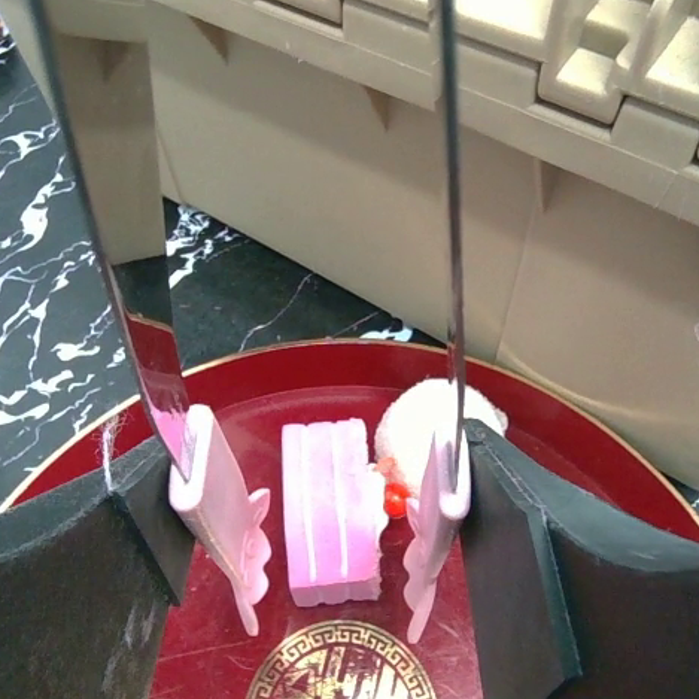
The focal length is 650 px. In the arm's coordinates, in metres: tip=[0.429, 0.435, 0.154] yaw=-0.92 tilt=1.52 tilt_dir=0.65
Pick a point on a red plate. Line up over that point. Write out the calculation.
Red plate: at (330, 656)
Where the gripper would land: (348, 574)
Error right in the picture ≈ -0.009 m
Error up in the picture ≈ -0.021 m
Picture right, in the arm's axes = (cos(yaw), sin(yaw)) = (cos(-0.92), sin(-0.92)) = (0.606, -0.796)
Picture up, in the arm's axes = (-sin(yaw), cos(yaw)) = (0.796, 0.606)
Move = error right * picture right + error up * picture up = -0.009 * (0.606, -0.796) + (-0.021) * (0.796, 0.606) = (-0.022, -0.006) m
New position = tip + move = (0.429, 0.435) + (-0.022, -0.006) = (0.407, 0.429) m
Length of the move = sqrt((-0.022)^2 + (-0.006)^2) = 0.023 m
Lined up already (within 0.02 m)? 0.023 >= 0.02, so no
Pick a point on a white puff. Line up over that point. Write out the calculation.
White puff: at (422, 409)
Where the gripper would land: (348, 574)
Error right in the picture ≈ 0.031 m
Error up in the picture ≈ 0.067 m
Picture right, in the arm's axes = (cos(yaw), sin(yaw)) = (cos(-0.92), sin(-0.92)) = (0.606, -0.796)
Picture up, in the arm's axes = (-sin(yaw), cos(yaw)) = (0.796, 0.606)
Move = error right * picture right + error up * picture up = 0.031 * (0.606, -0.796) + 0.067 * (0.796, 0.606) = (0.072, 0.016) m
New position = tip + move = (0.429, 0.435) + (0.072, 0.016) = (0.501, 0.451) m
Length of the move = sqrt(0.072^2 + 0.016^2) = 0.074 m
Lined up already (within 0.02 m)? 0.074 >= 0.02, so no
